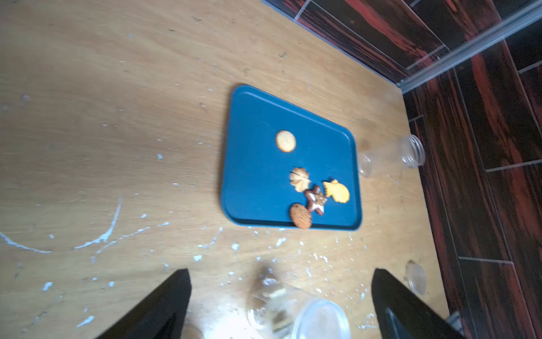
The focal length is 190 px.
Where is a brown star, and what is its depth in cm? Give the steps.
Position in the image: (317, 199)
Edge pixels: (307, 189), (323, 213)
Span in the image = sqrt((323 - 307)^2 + (213 - 189)^2) = 29 px
Real span: about 5.2 cm
Distance = focal length * real span / span in the image = 190 * 5.2 / 29 = 34.1 cm
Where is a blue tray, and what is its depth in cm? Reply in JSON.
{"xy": [258, 194], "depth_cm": 30.4}
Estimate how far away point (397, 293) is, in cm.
7.7
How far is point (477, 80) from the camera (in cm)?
56.5
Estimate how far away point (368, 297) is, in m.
0.39
